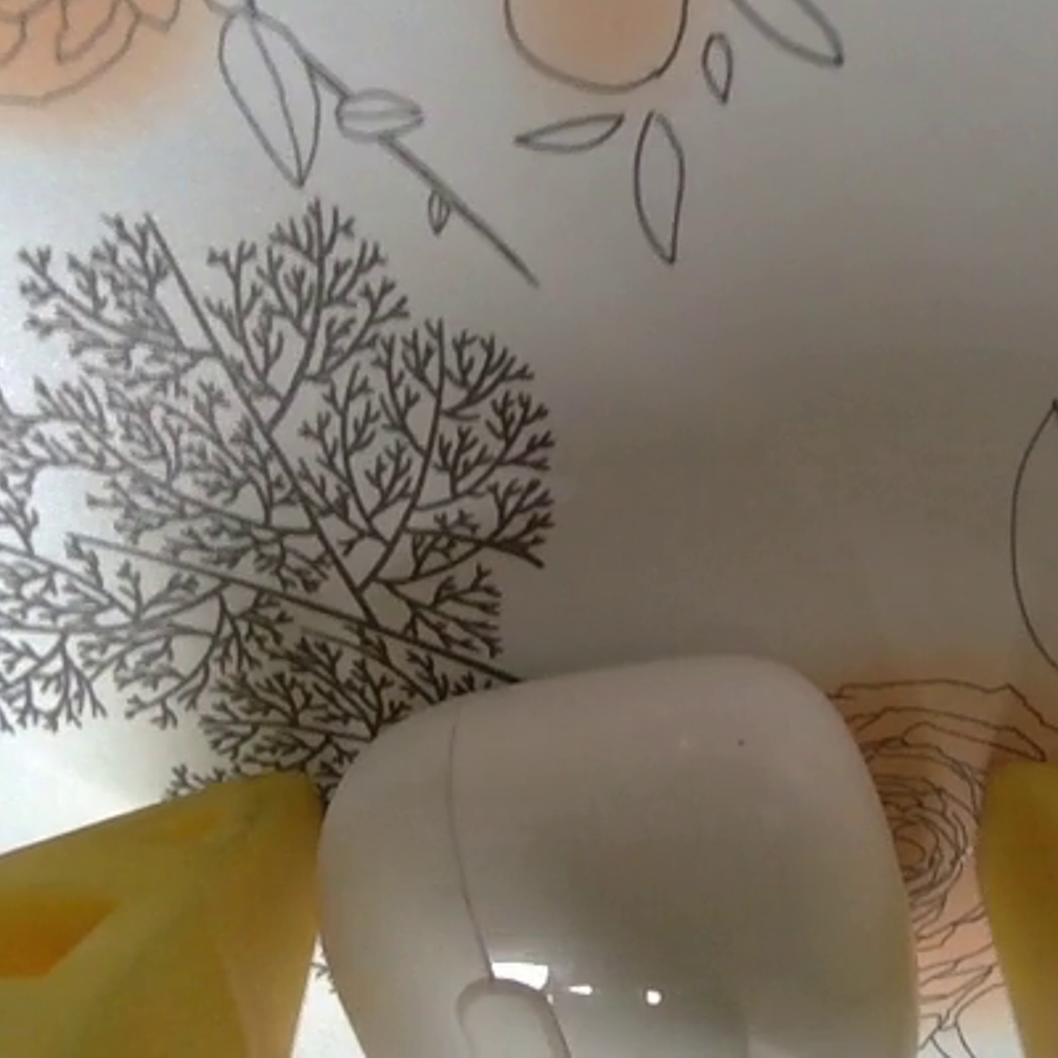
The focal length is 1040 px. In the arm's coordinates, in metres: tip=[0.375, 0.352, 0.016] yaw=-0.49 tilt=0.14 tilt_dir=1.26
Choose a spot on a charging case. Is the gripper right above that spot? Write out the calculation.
Charging case: at (620, 874)
Where the gripper would land: (652, 815)
Error right in the image ≈ -0.002 m
Error up in the image ≈ 0.009 m (as if seen from straight overhead; perspective puts the point's pixel below the landing spot)
Image right, in the arm's axes = (cos(yaw), sin(yaw)) = (cos(-0.49), sin(-0.49)) = (0.882, -0.471)
Image up, in the arm's axes = (-sin(yaw), cos(yaw)) = (0.471, 0.882)
Move = error right · image right + error up · image up = -0.002 · (0.882, -0.471) + 0.009 · (0.471, 0.882) = (0.002, 0.009) m
New position = tip + move = (0.375, 0.352) + (0.002, 0.009) = (0.377, 0.361) m
Distance to move = √(0.002² + 0.009²) = 0.009 m
Lined up (within 0.02 m)? 0.009 < 0.02, so yes
